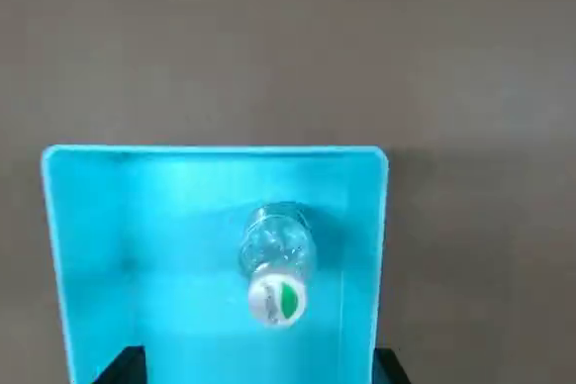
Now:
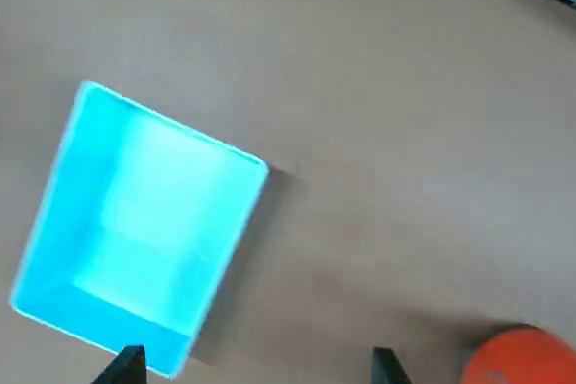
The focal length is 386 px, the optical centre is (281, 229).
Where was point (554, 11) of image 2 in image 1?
out of view
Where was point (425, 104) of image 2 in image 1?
out of view
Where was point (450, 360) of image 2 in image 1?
out of view
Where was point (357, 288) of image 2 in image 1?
[543, 269]
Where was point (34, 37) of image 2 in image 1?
out of view
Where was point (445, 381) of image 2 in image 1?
out of view
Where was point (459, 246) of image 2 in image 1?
out of view
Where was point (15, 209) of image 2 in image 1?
[33, 359]
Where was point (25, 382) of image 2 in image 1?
out of view
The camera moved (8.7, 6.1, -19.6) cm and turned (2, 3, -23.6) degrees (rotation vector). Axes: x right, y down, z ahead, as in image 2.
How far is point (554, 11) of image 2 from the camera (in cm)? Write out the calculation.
In image 1: out of view, so can't triangulate
Depth by eye: about 50.8 cm
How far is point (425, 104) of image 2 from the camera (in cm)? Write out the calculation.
In image 1: out of view, so can't triangulate
Depth by eye: about 53.6 cm
